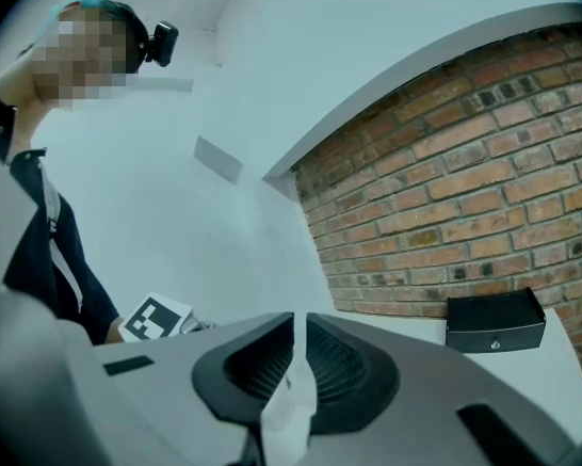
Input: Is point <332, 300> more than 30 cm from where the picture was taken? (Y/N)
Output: Y.
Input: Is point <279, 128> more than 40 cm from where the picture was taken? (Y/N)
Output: Y.
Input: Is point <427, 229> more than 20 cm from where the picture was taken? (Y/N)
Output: Y.
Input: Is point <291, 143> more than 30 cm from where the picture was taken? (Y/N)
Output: Y.
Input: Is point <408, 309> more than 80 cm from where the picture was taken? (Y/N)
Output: N.
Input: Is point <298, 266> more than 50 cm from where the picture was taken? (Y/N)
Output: Y.
